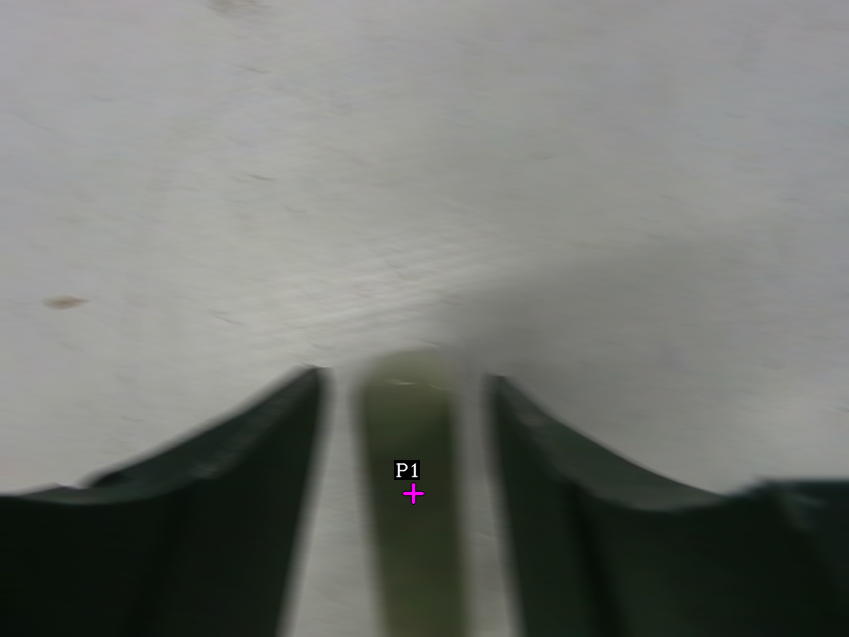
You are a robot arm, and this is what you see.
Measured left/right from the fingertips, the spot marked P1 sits 0.3 centimeters right.
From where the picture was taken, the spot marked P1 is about 13.8 centimeters away.
